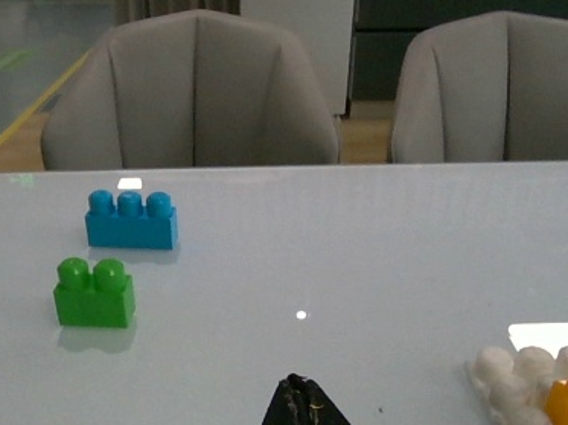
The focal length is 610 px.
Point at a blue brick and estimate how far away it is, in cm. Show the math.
Location: (140, 226)
Edges: (85, 218), (175, 221)
Apparent span = √((175 − 85)² + (221 − 218)²) = 90 px
Actual span ≈ 9.8 cm
Distance = focal length × actual span / apparent span = 610 × 9.8 / 90 = 66.4 cm
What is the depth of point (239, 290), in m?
0.593
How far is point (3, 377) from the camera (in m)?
0.488
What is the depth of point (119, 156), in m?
1.056
